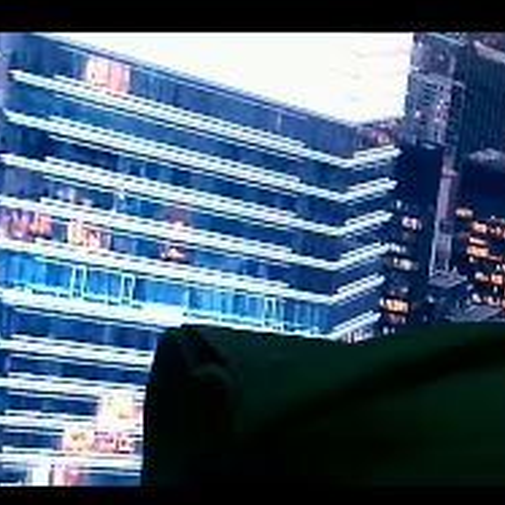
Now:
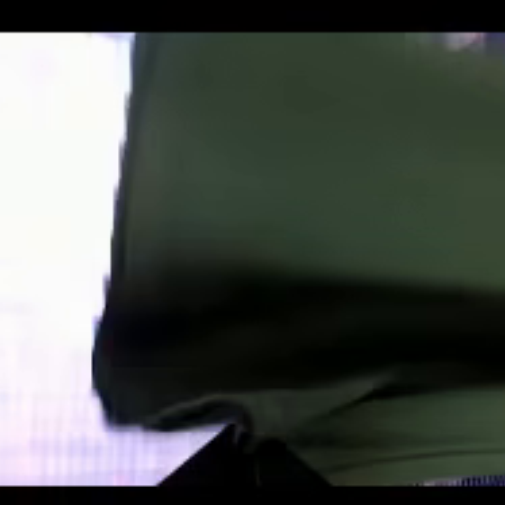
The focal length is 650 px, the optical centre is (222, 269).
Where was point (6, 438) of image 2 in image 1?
out of view
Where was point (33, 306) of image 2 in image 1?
out of view
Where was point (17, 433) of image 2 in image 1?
out of view
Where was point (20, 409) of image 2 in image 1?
out of view
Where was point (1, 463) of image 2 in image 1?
out of view
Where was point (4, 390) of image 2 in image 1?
out of view
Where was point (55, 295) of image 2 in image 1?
out of view
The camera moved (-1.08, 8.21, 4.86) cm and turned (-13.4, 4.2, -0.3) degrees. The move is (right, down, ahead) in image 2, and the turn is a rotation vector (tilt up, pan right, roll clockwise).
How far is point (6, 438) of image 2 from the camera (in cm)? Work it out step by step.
Match in image 1: out of view, so can't triangulate
Depth by eye ≈ 27.1 cm
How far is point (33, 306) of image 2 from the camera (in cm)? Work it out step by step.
Match in image 1: out of view, so can't triangulate
Depth by eye ≈ 25.9 cm
